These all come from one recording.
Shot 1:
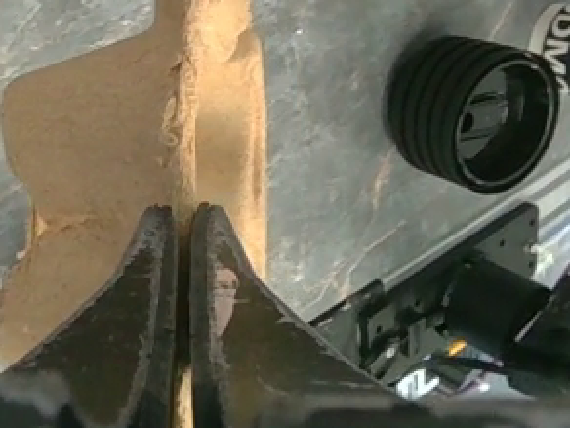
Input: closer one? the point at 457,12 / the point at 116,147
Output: the point at 116,147
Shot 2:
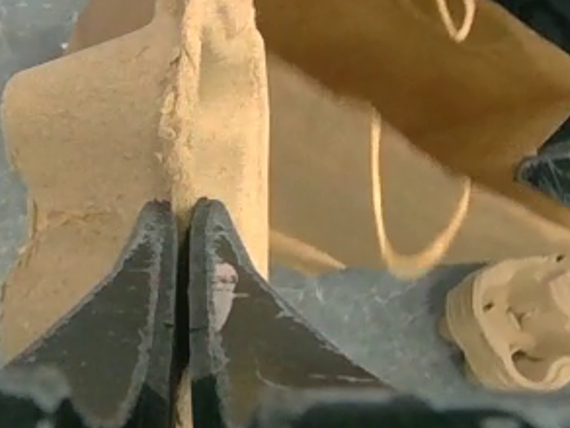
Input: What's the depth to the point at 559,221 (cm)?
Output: 49 cm
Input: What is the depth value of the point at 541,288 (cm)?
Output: 74 cm
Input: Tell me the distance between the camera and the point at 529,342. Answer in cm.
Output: 75 cm
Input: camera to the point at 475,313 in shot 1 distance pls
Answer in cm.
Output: 62 cm
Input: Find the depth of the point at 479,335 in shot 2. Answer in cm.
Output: 69 cm
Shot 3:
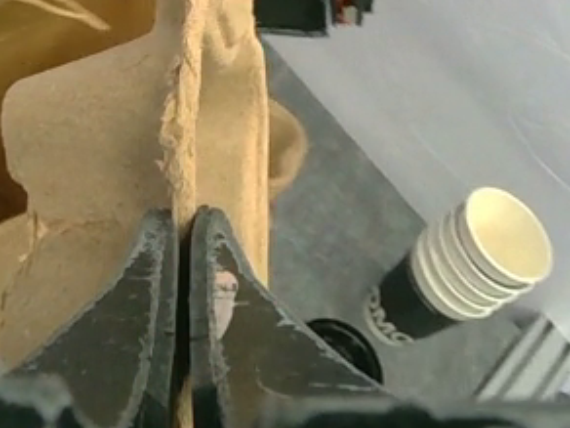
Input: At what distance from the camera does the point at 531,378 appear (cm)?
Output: 94 cm
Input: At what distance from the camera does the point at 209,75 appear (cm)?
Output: 16 cm
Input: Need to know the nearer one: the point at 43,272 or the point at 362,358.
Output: the point at 43,272
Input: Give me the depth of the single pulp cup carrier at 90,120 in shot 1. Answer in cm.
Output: 16 cm
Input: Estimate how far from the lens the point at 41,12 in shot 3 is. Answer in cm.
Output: 46 cm
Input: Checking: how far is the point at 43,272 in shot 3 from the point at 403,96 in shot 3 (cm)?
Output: 83 cm
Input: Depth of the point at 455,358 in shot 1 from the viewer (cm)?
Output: 67 cm
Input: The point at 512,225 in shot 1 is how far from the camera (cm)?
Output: 68 cm
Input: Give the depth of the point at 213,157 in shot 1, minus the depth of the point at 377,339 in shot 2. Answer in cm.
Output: -58 cm
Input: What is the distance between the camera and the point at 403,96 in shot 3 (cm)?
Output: 96 cm
